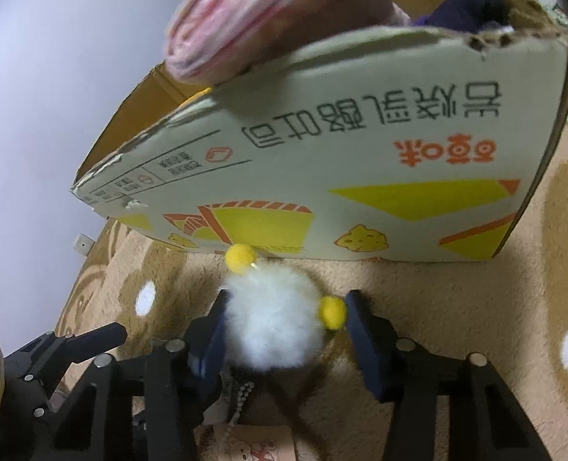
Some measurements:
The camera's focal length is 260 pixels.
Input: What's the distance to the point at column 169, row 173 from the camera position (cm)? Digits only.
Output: 8.0
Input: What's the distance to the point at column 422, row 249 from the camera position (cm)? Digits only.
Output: 9.9
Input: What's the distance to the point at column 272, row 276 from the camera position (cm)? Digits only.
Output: 11.5
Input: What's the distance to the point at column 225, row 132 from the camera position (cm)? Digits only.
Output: 5.7
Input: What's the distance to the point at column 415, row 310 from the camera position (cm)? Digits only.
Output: 10.5
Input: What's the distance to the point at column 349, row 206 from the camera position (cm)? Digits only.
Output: 8.0
